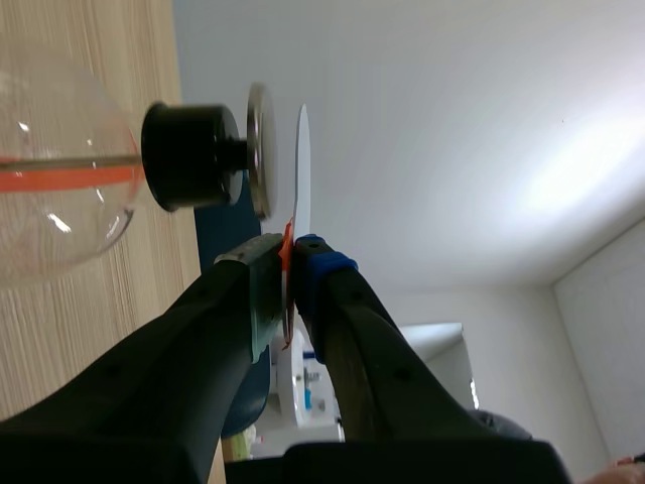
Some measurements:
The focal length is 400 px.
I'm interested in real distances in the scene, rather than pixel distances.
The distance separating pixel (314, 46) and pixel (219, 218) is roughly 65.7 centimetres.
The additional distance from the camera to pixel (314, 46), beyond pixel (219, 218), is 43.4 centimetres.
From the viewpoint of this photo, pixel (466, 197) is 182.4 centimetres away.
Between pixel (42, 51) and pixel (433, 246), the more distant from the lens is pixel (433, 246).
Relative to the camera, pixel (145, 265) sits at a depth of 37.7 centimetres.
